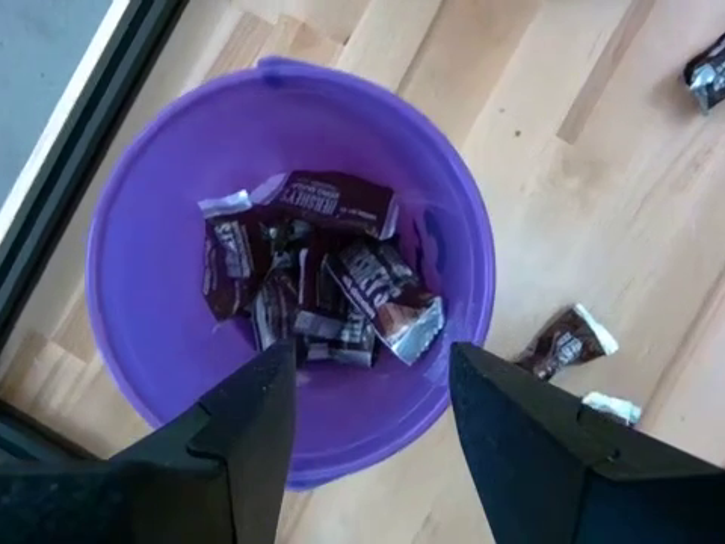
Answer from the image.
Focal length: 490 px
**Question:** Does the camera see pixel (396, 144) from a shorter distance than pixel (26, 428)?
**Answer:** Yes

**Question:** Depth of pixel (129, 35) from the viewer?
**Answer:** Around 26.9 centimeters

**Question:** Seen from the camera, which is farther off, pixel (361, 142) or pixel (379, 478)?
**Answer:** Pixel (379, 478)

**Question:** distance from pixel (401, 73) to pixel (695, 268)?
**Answer:** Around 20.1 centimeters

